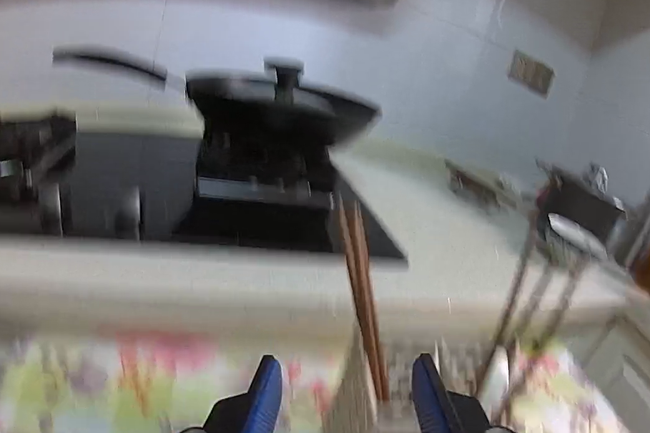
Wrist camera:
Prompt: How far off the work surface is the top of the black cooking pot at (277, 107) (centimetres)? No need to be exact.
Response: 27

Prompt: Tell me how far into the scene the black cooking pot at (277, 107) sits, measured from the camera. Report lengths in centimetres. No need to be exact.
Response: 44

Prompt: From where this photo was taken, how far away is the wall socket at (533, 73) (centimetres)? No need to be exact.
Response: 94

